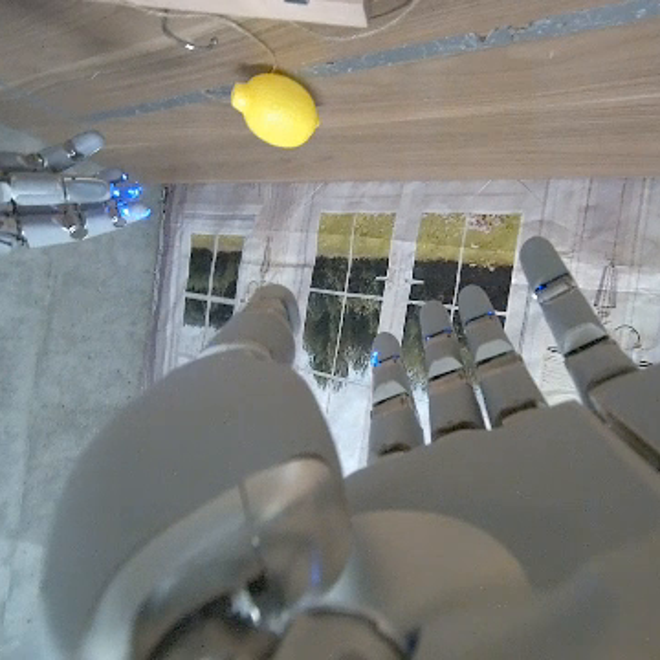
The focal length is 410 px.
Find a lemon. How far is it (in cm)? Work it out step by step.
Pixel: (272, 101)
Opposite edges: (249, 128), (304, 88)
Size in the image = sqrt((304 - 249)^2 + (128 - 88)^2) = 68 px
Actual size: about 6.8 cm
Depth = focal length * actual size / size in the image = 410 * 6.8 / 68 = 41.0 cm
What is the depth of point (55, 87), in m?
0.53
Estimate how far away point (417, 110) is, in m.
0.43
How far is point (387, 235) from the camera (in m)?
0.65
